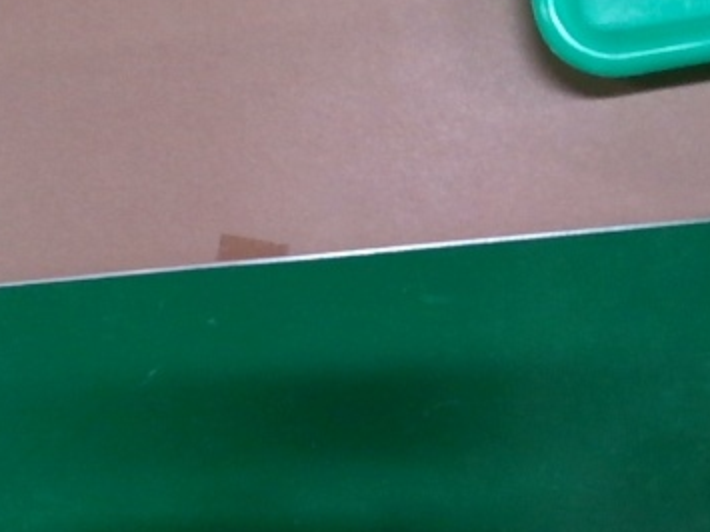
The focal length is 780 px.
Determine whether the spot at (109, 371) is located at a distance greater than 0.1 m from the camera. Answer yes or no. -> Yes
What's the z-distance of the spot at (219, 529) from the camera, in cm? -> 25.4 cm
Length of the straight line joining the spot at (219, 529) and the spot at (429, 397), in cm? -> 8.3 cm
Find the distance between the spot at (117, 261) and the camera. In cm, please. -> 32.9 cm
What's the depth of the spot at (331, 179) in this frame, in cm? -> 32.0 cm
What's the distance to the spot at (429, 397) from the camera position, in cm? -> 24.7 cm
